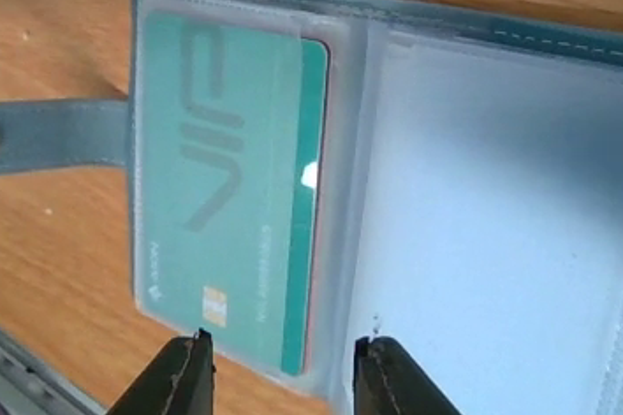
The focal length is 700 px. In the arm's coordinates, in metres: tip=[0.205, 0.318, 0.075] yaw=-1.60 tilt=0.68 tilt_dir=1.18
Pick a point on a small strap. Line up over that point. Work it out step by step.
Small strap: at (7, 138)
Spot straight below the gripper: (453, 247)
Error right in the image ≈ -0.120 m
Error up in the image ≈ 0.009 m
Image right, in the arm's axes = (cos(yaw), sin(yaw)) = (cos(-1.60), sin(-1.60)) = (-0.029, -1.000)
Image up, in the arm's axes = (-sin(yaw), cos(yaw)) = (1.000, -0.029)
Move = error right * image right + error up * image up = -0.120 * (-0.029, -1.000) + 0.009 * (1.000, -0.029) = (0.012, 0.120) m
New position = tip + move = (0.205, 0.318) + (0.012, 0.120) = (0.217, 0.438) m
Distance to move = sqrt(0.012^2 + 0.120^2) = 0.121 m
Lined up before moving (within 0.02 m)? 0.121 >= 0.02, so no
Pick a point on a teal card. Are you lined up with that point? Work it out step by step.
Teal card: at (231, 97)
Spot straight below the gripper: (453, 247)
Error right in the image ≈ -0.057 m
Error up in the image ≈ 0.024 m
Image right, in the arm's axes = (cos(yaw), sin(yaw)) = (cos(-1.60), sin(-1.60)) = (-0.029, -1.000)
Image up, in the arm's axes = (-sin(yaw), cos(yaw)) = (1.000, -0.029)
Move = error right * image right + error up * image up = -0.057 * (-0.029, -1.000) + 0.024 * (1.000, -0.029) = (0.026, 0.056) m
New position = tip + move = (0.205, 0.318) + (0.026, 0.056) = (0.231, 0.374) m
Distance to move = sqrt(0.026^2 + 0.056^2) = 0.062 m
Lined up (within 0.02 m)? 0.062 >= 0.02, so no
